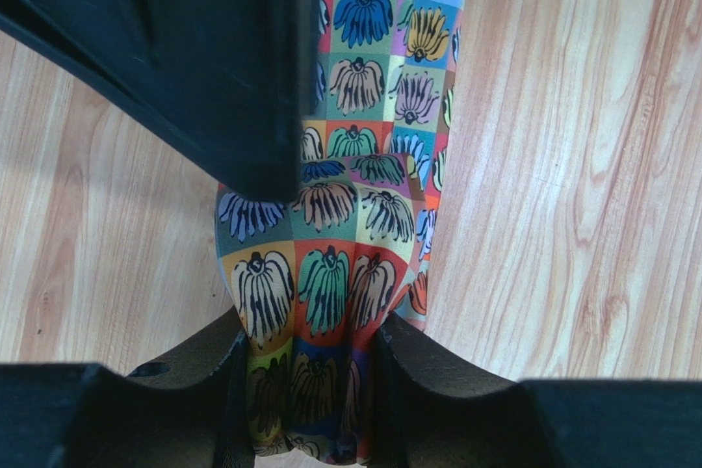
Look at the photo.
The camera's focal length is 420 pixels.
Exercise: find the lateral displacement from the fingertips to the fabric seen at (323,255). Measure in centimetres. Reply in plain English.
Centering the tool tip on the fabric calls for a sideways translation of 0.3 cm right.

